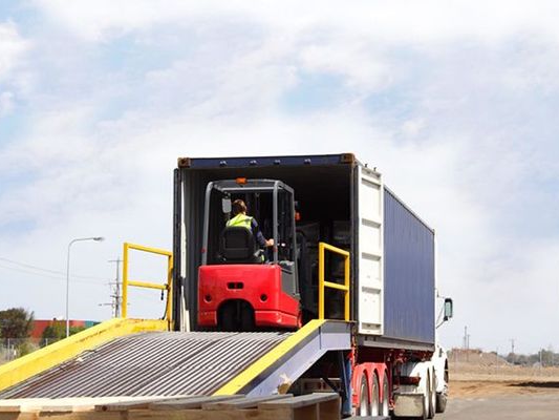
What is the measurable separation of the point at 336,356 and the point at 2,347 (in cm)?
6416

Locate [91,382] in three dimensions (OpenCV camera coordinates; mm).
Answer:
(-1914, 1759, 11223)

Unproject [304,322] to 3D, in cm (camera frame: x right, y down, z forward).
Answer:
(37, 167, 1625)

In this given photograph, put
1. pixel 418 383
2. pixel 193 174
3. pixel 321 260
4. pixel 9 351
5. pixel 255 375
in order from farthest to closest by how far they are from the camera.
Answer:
1. pixel 9 351
2. pixel 418 383
3. pixel 193 174
4. pixel 321 260
5. pixel 255 375

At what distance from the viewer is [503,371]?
61.0 meters

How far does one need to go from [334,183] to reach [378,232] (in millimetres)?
1562

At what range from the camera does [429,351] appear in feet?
75.2

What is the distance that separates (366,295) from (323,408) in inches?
290

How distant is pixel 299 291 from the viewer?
15935 millimetres

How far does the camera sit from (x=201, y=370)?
11305 millimetres

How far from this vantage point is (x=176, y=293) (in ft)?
51.1

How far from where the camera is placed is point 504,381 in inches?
1611

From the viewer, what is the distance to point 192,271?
16.0 m

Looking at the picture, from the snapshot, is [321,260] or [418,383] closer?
[321,260]

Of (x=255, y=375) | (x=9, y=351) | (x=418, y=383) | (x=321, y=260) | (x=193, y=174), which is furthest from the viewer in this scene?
(x=9, y=351)

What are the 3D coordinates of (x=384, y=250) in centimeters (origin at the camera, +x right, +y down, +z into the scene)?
(157, 60, 1639)

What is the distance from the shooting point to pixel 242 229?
14474mm

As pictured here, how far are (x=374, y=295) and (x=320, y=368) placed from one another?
177 centimetres

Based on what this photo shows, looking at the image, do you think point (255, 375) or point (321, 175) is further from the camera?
point (321, 175)

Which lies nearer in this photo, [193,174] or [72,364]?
[72,364]

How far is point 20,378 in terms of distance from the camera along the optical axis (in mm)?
11512

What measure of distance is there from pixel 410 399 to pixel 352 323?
5.93 meters

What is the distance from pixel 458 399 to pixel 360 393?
14.3 metres
